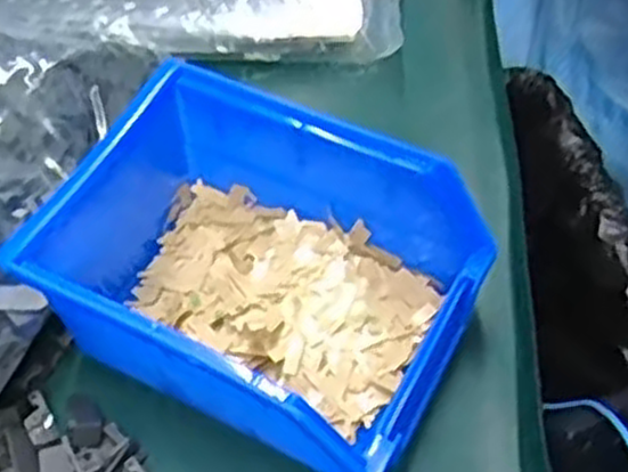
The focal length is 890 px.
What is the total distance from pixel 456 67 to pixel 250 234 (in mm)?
143

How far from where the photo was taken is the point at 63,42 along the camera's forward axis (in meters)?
0.384

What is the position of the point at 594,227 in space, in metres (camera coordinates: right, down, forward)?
(0.178, -0.005, 0.567)

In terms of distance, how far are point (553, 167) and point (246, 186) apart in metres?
0.301

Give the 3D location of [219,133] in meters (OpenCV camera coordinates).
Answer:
(-0.037, -0.040, 0.351)

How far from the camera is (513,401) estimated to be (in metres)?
0.322

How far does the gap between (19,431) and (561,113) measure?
1.436 ft

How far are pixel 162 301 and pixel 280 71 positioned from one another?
0.144 m

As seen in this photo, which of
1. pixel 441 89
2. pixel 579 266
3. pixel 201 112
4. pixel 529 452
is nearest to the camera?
pixel 529 452

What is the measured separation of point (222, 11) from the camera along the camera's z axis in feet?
1.462

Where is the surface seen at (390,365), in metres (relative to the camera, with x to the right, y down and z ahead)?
(0.028, 0.048, 0.329)

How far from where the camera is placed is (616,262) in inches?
21.64

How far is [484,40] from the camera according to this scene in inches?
17.73

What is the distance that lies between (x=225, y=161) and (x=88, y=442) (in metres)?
0.122

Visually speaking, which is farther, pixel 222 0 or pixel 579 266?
pixel 579 266

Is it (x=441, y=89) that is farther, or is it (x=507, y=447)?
(x=441, y=89)

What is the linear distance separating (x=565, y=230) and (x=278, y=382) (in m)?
0.310

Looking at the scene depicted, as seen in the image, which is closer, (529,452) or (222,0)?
(529,452)

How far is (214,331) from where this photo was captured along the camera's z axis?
34.1cm

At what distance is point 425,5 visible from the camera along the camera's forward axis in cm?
45.7

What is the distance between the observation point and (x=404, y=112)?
0.429 m

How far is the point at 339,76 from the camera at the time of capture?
0.443 metres

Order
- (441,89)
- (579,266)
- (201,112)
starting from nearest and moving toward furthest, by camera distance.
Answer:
1. (201,112)
2. (441,89)
3. (579,266)
